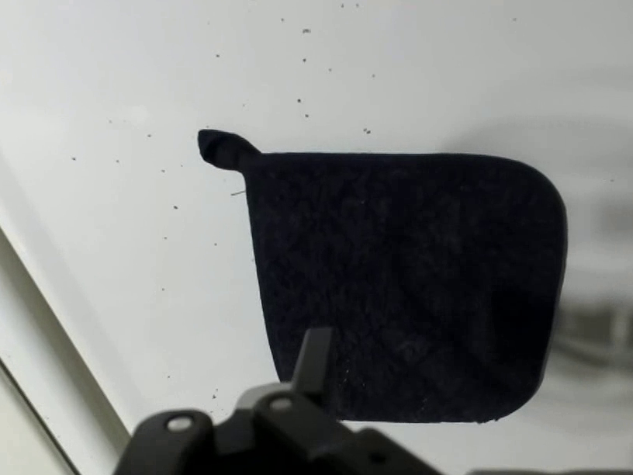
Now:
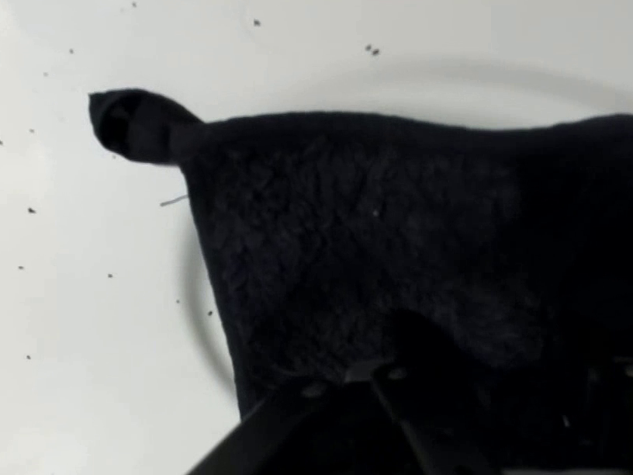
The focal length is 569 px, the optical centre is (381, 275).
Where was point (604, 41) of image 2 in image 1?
[488, 131]
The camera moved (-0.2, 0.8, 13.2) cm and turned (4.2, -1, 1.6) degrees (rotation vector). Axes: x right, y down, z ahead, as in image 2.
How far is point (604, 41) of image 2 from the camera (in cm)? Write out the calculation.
Same point in image 1: (488, 131)
Lens distortion: small
Corrected for the turn = (488, 131) rotated by (-4.2, 1, -1.6) degrees = (493, 171)
Disparity in y = 171 − 41 = 130 px
Pixels from centre = 171 − 275 = -104 px
Depth = (focal length × move down − pixels from centre × move ahead) / disparity = (569 × 0.8 − (-104) × 13.2) / 130 = (455.2 − (-1372.8)) / 130 = 1828 / 130 = 14.1 cm
